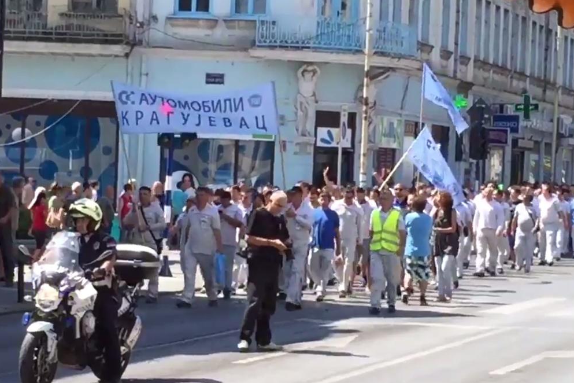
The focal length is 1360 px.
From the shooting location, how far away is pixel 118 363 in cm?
1131

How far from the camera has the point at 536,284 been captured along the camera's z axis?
25594 mm

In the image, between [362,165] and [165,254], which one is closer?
[165,254]

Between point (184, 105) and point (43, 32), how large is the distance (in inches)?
436

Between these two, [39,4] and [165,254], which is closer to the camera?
[165,254]

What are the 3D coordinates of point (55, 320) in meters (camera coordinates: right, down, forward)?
(-1.85, 1.03, 10.91)

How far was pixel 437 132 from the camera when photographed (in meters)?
42.7

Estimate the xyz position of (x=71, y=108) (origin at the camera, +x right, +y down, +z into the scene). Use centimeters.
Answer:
(-543, -209, 3444)

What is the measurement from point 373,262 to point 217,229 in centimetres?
228

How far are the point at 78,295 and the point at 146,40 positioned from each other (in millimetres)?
23950

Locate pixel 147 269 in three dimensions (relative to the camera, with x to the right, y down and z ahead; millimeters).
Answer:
(-1254, 705, 12282)

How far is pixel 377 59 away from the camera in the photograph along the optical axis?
3450 centimetres

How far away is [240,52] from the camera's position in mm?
34374

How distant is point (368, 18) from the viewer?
33592 millimetres

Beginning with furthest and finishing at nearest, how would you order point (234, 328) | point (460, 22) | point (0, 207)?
1. point (460, 22)
2. point (0, 207)
3. point (234, 328)

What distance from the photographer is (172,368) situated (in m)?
13.2

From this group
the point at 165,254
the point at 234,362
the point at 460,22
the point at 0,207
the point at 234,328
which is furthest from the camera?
the point at 460,22

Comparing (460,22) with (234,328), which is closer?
(234,328)

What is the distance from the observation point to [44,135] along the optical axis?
3444 cm

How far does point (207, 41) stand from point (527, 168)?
70.7 ft

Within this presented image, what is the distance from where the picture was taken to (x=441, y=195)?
2233cm

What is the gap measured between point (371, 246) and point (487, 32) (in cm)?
2988

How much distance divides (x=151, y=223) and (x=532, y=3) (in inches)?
587
